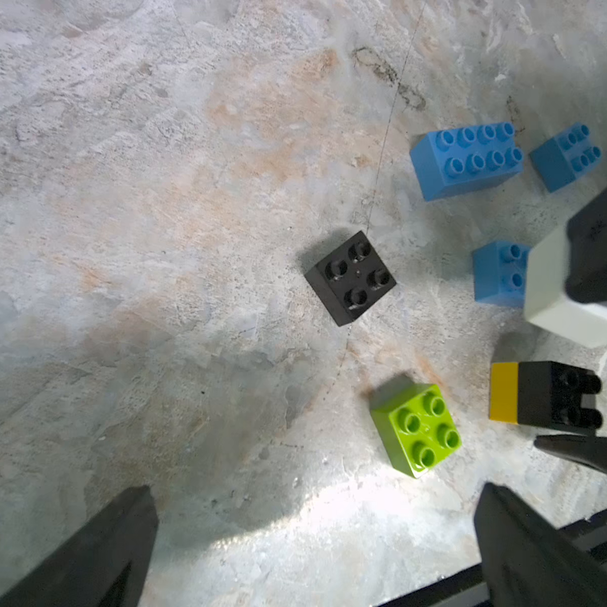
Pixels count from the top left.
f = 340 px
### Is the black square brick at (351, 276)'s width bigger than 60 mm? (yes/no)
No

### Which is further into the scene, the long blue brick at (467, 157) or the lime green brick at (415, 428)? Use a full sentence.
Between the lime green brick at (415, 428) and the long blue brick at (467, 157), the one that lies farther from the camera is the long blue brick.

